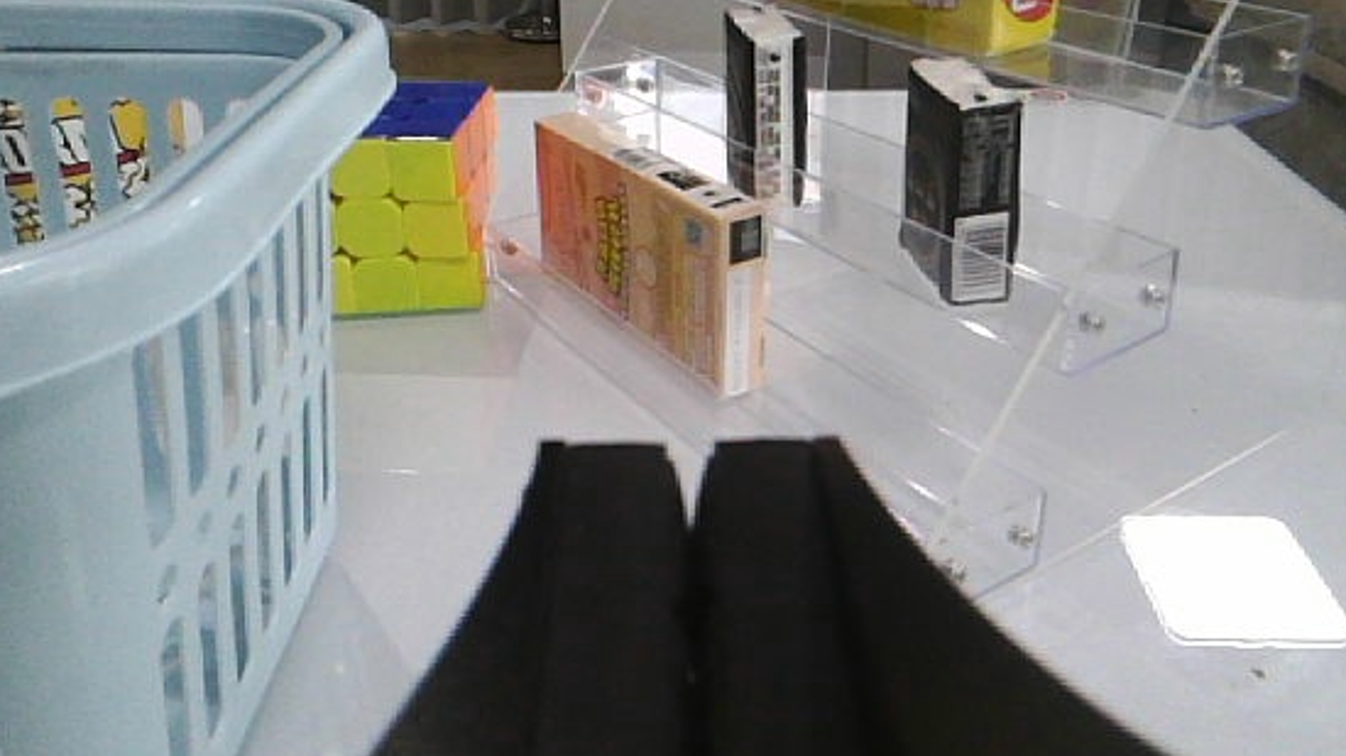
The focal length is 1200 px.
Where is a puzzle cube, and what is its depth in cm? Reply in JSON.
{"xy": [412, 184], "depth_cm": 55.5}
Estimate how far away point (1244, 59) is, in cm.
38.2
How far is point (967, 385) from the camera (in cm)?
51.9
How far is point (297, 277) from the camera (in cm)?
33.0
